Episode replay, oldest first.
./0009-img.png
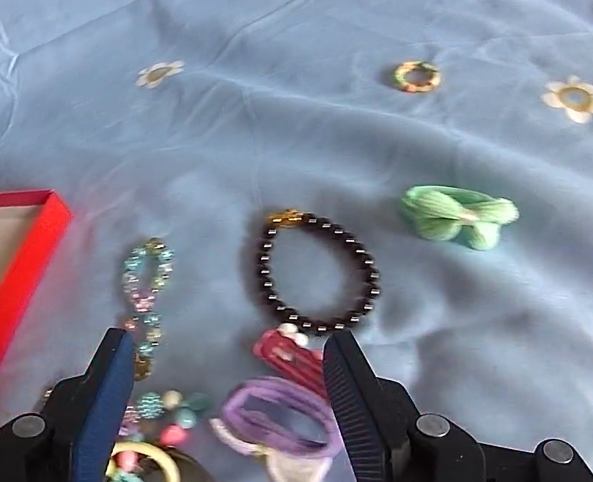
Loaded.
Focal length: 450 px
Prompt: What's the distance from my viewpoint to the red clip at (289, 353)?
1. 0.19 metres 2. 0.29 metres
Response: 1

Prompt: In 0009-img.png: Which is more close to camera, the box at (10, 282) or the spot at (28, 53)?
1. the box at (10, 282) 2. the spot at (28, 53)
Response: 1

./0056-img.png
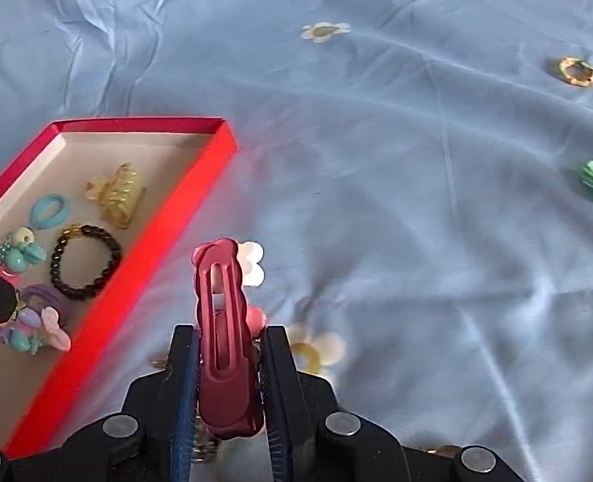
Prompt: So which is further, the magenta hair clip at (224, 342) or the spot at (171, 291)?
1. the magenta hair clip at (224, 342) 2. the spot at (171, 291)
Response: 2

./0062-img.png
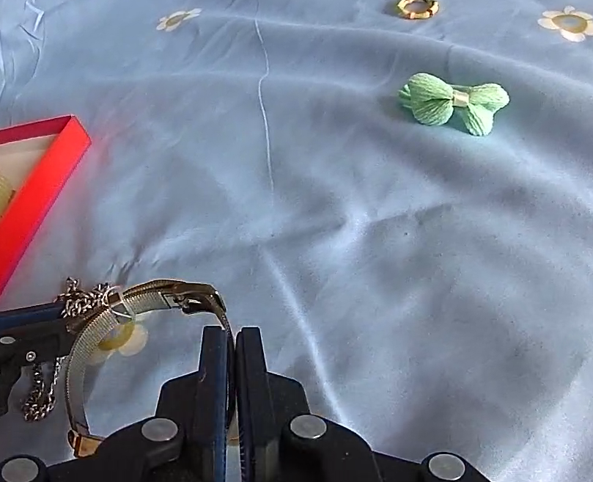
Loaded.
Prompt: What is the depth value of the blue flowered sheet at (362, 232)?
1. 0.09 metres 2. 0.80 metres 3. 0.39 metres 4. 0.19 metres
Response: 4

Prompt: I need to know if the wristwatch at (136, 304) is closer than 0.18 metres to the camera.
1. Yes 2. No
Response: 1

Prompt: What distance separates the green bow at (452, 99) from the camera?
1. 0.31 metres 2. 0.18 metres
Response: 2

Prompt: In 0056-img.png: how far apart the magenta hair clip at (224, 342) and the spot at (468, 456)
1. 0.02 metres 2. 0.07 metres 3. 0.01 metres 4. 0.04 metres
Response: 2

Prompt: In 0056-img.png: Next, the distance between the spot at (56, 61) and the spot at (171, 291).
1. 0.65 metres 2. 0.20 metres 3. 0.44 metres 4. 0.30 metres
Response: 3

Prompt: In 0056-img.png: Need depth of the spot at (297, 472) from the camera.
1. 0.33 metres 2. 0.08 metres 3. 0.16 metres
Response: 2

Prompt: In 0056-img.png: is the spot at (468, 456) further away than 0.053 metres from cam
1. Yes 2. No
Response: 1

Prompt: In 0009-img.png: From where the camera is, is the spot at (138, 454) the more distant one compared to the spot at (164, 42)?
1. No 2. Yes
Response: 1

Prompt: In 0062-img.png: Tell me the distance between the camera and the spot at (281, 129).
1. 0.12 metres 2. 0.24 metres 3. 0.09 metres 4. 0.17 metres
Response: 2

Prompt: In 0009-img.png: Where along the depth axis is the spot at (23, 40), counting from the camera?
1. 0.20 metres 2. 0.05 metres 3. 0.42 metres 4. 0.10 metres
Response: 3

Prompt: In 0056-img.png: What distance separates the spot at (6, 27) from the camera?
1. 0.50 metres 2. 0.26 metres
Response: 1

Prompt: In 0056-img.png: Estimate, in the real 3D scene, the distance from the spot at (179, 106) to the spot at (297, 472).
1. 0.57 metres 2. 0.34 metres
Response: 2

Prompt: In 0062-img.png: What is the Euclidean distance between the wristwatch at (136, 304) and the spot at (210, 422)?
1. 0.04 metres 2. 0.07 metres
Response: 2

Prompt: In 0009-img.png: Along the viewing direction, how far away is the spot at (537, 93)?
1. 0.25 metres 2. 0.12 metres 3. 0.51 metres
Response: 1

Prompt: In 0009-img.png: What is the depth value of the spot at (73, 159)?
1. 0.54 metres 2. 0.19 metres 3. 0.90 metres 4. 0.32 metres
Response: 4

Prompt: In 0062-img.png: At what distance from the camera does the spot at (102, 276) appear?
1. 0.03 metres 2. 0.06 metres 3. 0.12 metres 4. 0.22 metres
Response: 4

